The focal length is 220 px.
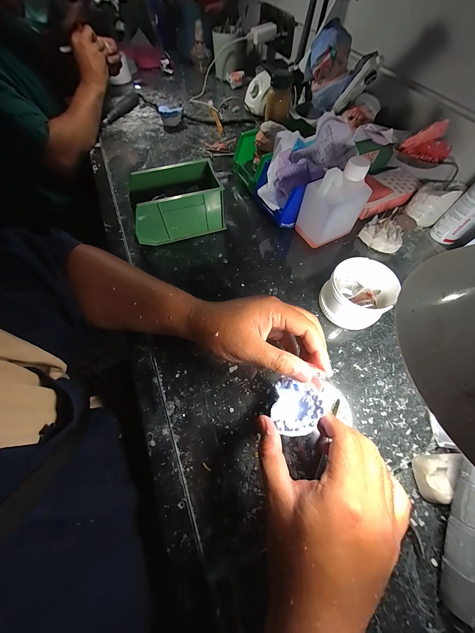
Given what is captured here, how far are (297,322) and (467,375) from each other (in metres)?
0.145

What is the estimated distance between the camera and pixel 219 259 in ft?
1.361

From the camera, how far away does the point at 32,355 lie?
225mm

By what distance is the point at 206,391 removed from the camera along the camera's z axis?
0.305 meters

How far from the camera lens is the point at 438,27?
36.8 cm

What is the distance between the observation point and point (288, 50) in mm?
666

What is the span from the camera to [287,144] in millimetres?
379

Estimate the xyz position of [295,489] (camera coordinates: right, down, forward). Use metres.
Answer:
(0.050, 0.148, 0.188)

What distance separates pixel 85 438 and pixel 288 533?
0.235 m

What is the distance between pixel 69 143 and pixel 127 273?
52.3 centimetres

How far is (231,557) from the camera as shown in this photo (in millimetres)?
227

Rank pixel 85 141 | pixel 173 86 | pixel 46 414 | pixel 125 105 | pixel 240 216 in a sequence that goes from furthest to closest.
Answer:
pixel 173 86 > pixel 125 105 > pixel 85 141 > pixel 240 216 > pixel 46 414

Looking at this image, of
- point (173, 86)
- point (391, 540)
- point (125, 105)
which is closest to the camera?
point (391, 540)

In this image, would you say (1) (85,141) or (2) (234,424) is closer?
(2) (234,424)

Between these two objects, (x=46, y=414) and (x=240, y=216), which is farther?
(x=240, y=216)

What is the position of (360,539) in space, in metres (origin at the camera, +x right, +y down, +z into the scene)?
(0.085, 0.154, 0.152)

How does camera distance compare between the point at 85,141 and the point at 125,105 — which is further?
the point at 125,105

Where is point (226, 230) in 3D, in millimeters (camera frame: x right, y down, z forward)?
(-21, -174, 445)

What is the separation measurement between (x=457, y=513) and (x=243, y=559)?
0.219 meters

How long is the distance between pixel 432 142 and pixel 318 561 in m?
0.557

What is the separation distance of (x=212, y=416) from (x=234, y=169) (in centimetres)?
52.6

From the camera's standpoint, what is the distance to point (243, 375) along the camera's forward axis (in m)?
0.313

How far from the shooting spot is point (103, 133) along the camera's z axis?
627mm
